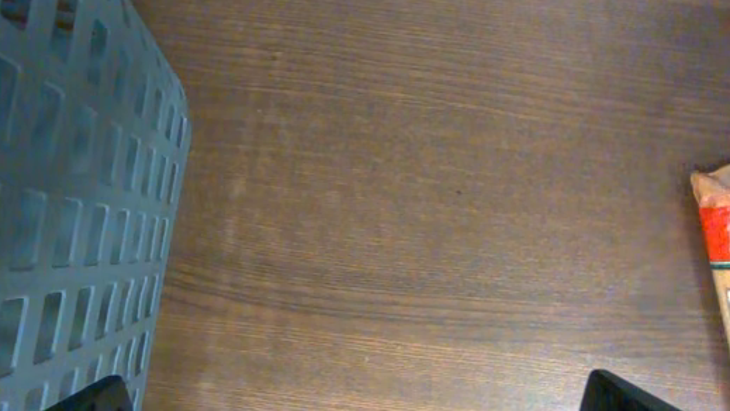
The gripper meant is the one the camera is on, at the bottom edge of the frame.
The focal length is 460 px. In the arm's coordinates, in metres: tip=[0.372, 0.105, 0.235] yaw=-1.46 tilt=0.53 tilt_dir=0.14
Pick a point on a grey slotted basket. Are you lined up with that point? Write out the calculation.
Grey slotted basket: at (51, 130)
Going straight down, the gripper lands at: (363, 307)
Gap right in the picture ≈ -0.123 m
Gap up in the picture ≈ 0.081 m
Picture right, in the arm's axes = (cos(yaw), sin(yaw)) = (cos(-1.46), sin(-1.46)) = (0.111, -0.994)
Picture up, in the arm's axes = (-sin(yaw), cos(yaw)) = (0.994, 0.111)
Move = gap right × picture right + gap up × picture up = -0.123 × (0.111, -0.994) + 0.081 × (0.994, 0.111) = (0.067, 0.131) m
Goal = tip + move = (0.372, 0.105) + (0.067, 0.131) = (0.439, 0.236) m
Distance to move = √(0.067² + 0.131²) = 0.147 m
Lined up (within 0.02 m)? 0.147 ≥ 0.02, so no
